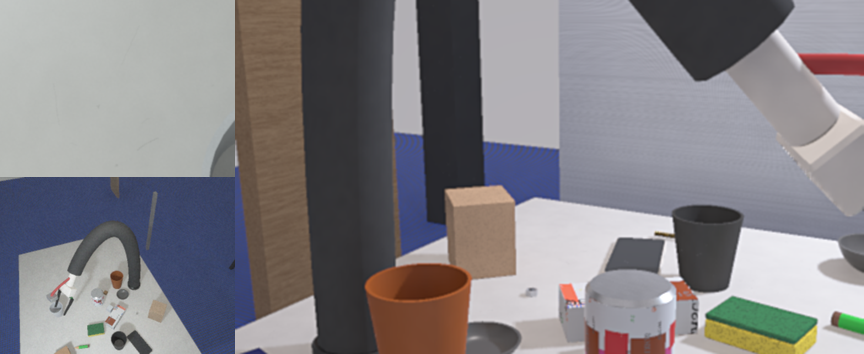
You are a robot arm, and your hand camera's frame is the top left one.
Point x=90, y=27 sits 257mm from the camera.
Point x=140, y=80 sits 251mm from the camera.
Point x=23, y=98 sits 252mm from the camera.
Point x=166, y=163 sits 242mm from the camera.
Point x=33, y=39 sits 258mm from the camera.
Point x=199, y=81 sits 249mm from the camera.
